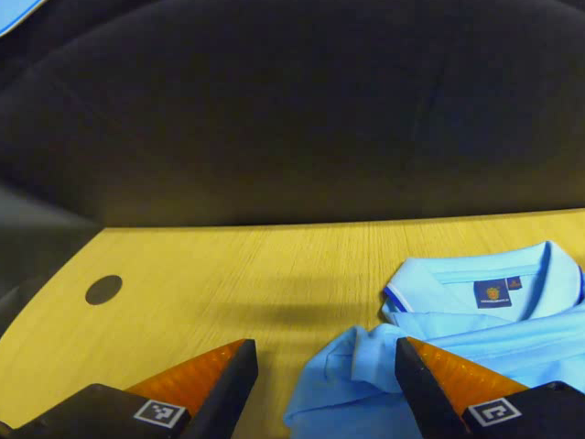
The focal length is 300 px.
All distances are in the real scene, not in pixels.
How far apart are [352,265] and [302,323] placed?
2.95 inches

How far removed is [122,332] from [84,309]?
0.254 feet

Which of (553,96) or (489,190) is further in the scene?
(489,190)

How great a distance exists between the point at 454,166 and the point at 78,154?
1.178 ft

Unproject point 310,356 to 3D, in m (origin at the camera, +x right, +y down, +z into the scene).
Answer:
(0.010, 0.102, 0.172)

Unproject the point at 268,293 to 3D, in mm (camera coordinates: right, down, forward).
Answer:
(-20, 68, 230)

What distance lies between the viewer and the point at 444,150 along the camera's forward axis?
7.72 inches

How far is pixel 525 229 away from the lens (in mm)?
221

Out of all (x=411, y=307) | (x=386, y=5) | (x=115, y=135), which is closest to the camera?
(x=386, y=5)

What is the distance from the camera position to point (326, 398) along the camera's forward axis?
136mm

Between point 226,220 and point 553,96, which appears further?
point 226,220

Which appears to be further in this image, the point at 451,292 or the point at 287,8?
the point at 451,292

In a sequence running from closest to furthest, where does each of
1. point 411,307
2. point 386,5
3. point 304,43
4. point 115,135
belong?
point 386,5
point 304,43
point 411,307
point 115,135

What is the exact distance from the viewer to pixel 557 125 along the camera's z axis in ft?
0.49

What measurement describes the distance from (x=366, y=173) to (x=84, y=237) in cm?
42.6

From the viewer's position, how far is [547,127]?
157 mm

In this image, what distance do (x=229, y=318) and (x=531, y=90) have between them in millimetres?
297

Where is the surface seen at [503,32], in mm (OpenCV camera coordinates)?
(127, -134, 109)

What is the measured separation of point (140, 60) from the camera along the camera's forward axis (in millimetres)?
157

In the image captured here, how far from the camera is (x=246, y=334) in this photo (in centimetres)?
19.6

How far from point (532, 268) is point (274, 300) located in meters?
0.21

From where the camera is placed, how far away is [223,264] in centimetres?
27.4

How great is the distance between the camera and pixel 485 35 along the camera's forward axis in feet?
0.38
